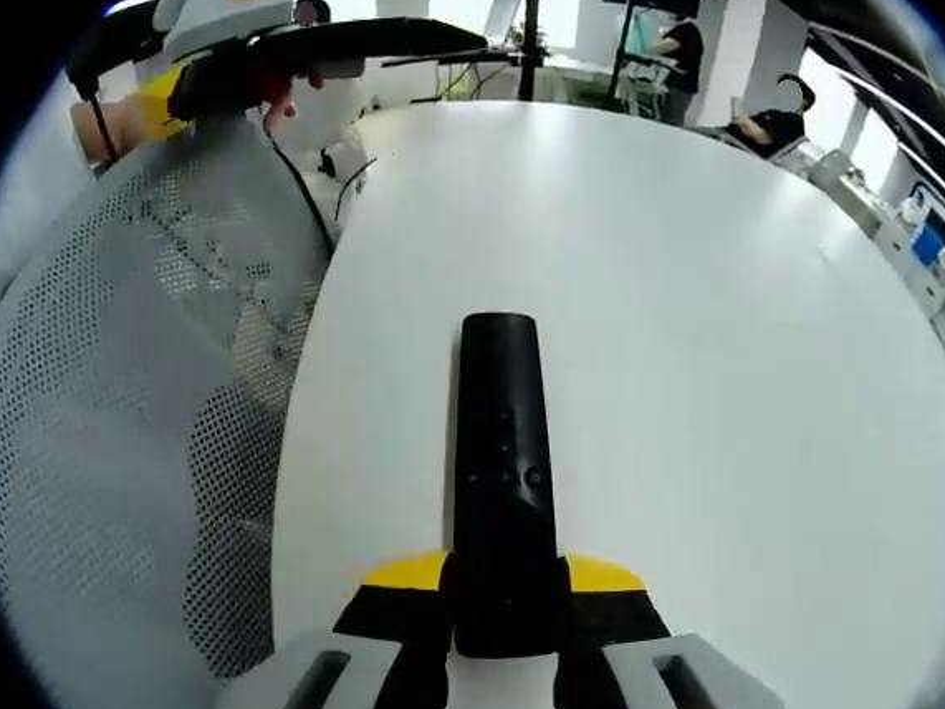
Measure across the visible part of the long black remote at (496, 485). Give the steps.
Real size ≈ 3.6 cm
Endpoints: (455, 485), (551, 485)
Size in pixels = 551 − 455 = 96 px
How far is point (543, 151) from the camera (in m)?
0.346
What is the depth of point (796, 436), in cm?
15.8
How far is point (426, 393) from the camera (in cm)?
16.6
